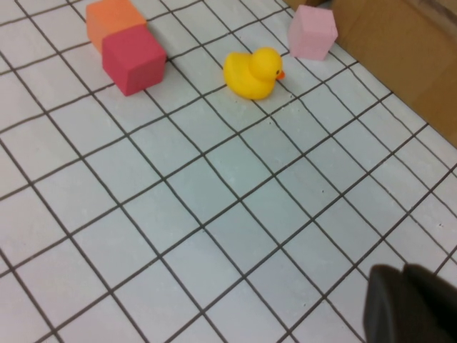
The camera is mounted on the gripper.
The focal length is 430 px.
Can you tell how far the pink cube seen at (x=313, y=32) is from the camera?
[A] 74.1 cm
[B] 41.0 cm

B

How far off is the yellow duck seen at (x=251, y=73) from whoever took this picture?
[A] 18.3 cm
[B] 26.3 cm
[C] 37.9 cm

C

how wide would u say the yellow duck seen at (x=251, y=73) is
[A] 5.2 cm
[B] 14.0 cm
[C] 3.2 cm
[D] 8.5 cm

A

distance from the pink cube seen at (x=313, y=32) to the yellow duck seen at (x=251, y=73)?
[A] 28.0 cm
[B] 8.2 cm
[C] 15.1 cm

B

